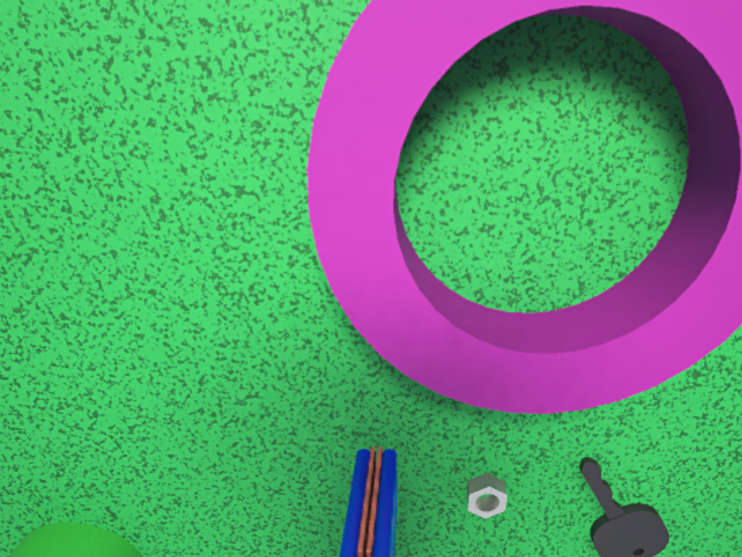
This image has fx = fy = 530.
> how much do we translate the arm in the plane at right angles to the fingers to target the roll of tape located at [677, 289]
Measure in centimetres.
right by 7.5 centimeters / up by 5.2 centimeters
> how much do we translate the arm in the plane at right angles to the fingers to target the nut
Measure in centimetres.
right by 3.6 centimeters / down by 3.5 centimeters
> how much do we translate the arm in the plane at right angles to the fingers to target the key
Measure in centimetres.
right by 8.5 centimeters / down by 4.6 centimeters
